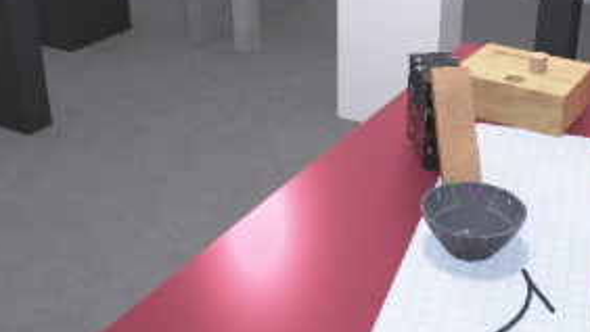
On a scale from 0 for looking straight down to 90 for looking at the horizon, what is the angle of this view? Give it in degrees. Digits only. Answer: 61
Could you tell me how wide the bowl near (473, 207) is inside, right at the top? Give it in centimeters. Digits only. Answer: 11.2
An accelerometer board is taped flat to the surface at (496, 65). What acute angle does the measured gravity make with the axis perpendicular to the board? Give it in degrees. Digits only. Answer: 1
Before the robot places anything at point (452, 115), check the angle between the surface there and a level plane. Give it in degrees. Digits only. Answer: 54
